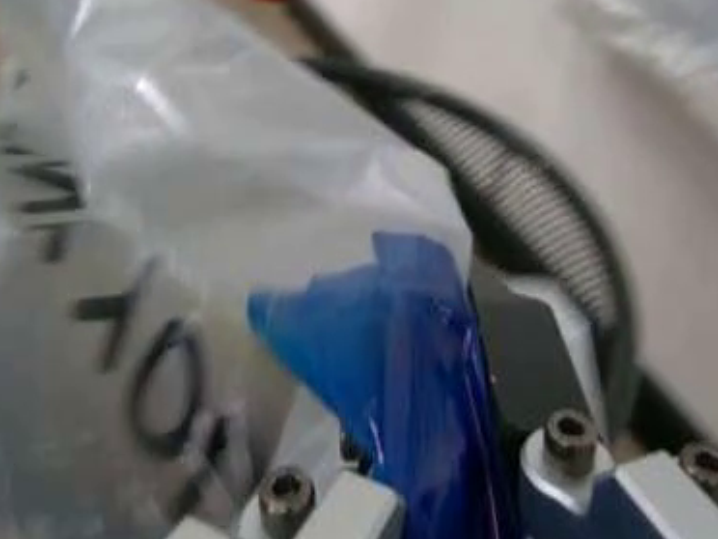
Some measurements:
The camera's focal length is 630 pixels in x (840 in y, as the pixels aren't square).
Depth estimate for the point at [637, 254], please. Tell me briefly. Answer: That's 50.2 centimetres.
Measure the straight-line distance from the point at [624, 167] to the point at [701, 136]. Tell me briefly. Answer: roughly 7.1 centimetres
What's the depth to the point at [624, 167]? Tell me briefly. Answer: Roughly 50.4 centimetres from the viewpoint.
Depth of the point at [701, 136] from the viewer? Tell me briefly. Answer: I'd estimate 43.9 centimetres.
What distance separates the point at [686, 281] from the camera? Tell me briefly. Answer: Somewhere near 46.5 centimetres.
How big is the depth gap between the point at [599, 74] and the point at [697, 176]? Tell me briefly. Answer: Around 6.7 centimetres deeper.
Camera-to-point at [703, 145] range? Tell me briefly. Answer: Somewhere near 43.9 centimetres.
